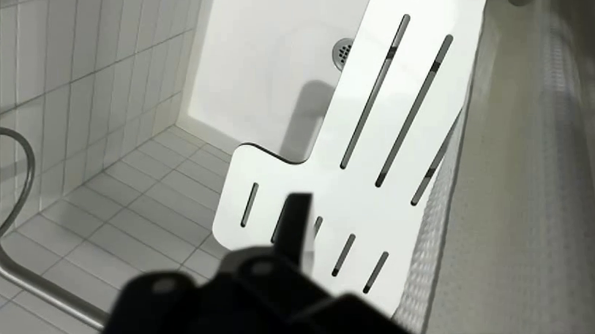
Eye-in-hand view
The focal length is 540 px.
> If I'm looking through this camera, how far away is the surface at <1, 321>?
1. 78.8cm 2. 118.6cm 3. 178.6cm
2
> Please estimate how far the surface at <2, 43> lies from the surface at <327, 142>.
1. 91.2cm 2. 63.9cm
2
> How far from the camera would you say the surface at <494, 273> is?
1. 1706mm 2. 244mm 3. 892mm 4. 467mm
2
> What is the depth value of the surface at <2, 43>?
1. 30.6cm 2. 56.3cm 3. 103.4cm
3
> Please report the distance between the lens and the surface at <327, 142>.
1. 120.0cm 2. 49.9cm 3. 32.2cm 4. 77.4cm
1
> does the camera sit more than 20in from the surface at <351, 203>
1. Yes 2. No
1
